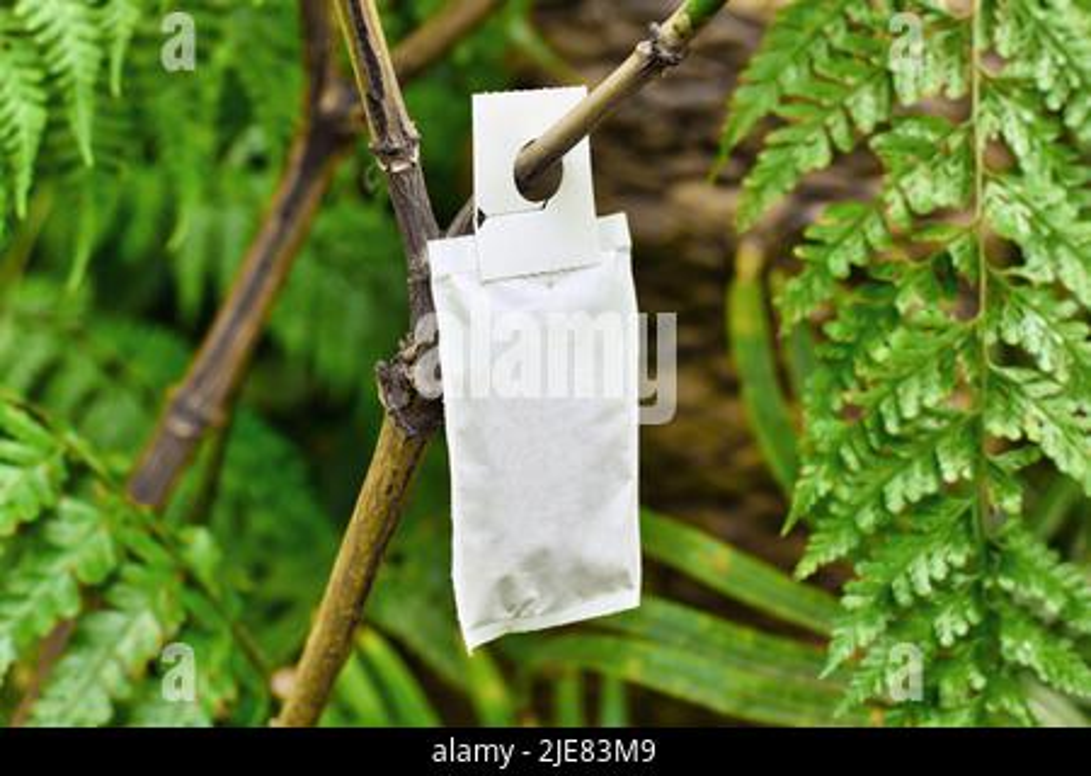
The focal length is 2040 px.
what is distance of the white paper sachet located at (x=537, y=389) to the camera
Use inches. Approximately 14.0 in.
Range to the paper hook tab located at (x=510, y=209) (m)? 0.348 m.
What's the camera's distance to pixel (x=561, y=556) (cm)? It's 36.3 cm away.
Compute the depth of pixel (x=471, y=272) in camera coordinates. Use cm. 34.6 cm, roughly.
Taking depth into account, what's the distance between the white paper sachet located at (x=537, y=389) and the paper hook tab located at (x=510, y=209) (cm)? It comes to 3.2 cm.
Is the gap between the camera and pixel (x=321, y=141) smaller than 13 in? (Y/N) N
